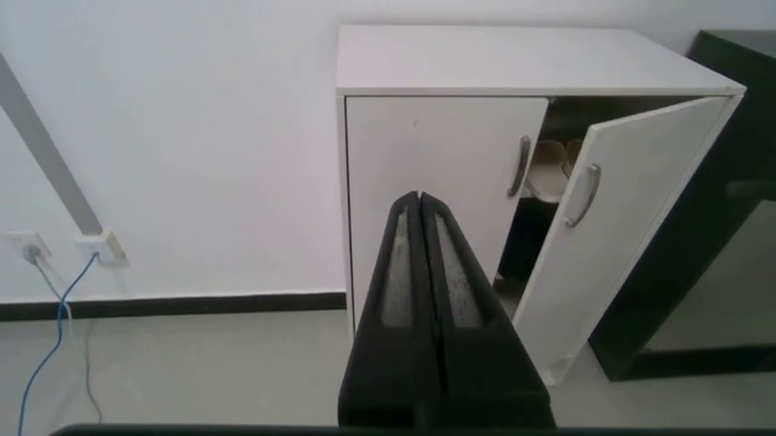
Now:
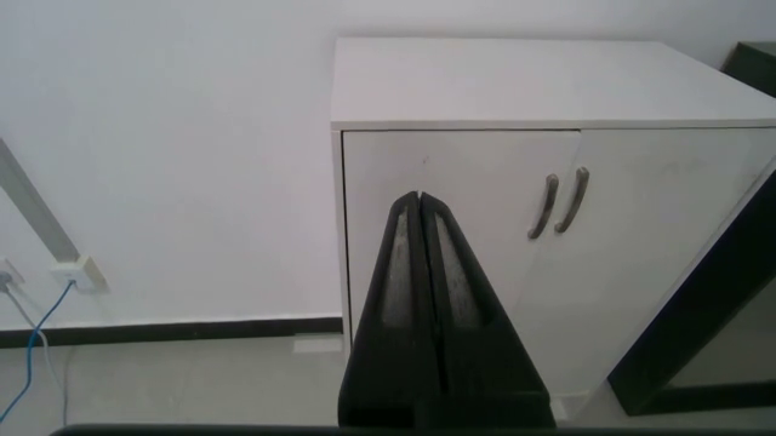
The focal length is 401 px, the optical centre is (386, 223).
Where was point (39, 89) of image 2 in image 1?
[75, 72]
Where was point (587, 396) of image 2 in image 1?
[571, 359]
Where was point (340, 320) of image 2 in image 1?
[343, 295]
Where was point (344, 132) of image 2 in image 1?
[347, 97]
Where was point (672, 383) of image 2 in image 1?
[648, 347]
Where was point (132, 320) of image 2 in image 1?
[148, 294]
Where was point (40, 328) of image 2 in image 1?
[65, 301]
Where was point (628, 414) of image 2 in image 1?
[610, 380]
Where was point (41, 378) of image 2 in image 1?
[65, 347]
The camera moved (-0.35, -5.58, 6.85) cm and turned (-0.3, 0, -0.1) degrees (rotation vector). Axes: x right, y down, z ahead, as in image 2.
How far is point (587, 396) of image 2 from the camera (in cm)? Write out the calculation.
In image 1: (571, 359)
Lens distortion: small
Without the rotation = (571, 359) rotated by (0.3, 0, 0.1) degrees = (570, 357)
Parallax in y = 357 − 396 = -39 px
Pixels from centre = 357 − 223 = 134 px
Depth = (focal length × move down − pixels from centre × move ahead) / parallax = (401 × (-5.58) − 134 × 6.85) / (-39) = (-2237.58 − 917.9) / (-39) = -3155.48 / (-39) = 80.9 cm
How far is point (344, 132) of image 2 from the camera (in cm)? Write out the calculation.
In image 1: (347, 97)
Lens distortion: small
Without the rotation = (347, 97) rotated by (0.3, 0, 0.1) degrees = (347, 95)
Parallax in y = 95 − 132 = -37 px
Pixels from centre = 95 − 223 = -128 px
Depth = (focal length × move down − pixels from centre × move ahead) / parallax = (401 × (-5.58) − (-128) × 6.85) / (-37) = (-2237.58 − (-876.8)) / (-37) = -1360.78 / (-37) = 36.8 cm
